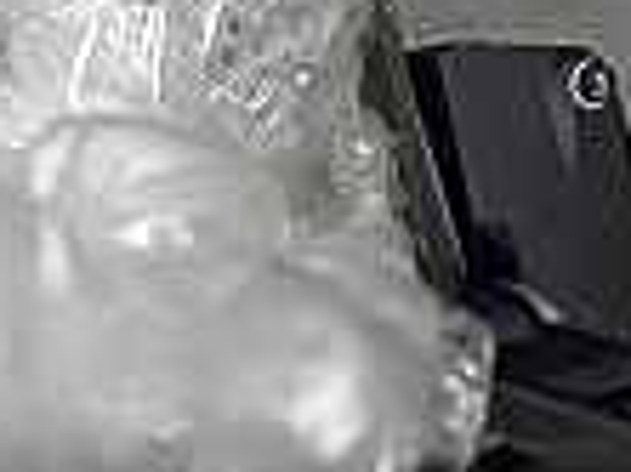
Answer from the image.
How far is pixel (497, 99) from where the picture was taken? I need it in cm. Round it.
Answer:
56 cm.
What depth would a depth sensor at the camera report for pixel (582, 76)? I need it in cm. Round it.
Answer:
58 cm.
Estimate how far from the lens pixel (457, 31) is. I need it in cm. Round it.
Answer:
89 cm.
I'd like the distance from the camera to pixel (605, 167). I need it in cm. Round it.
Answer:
59 cm.
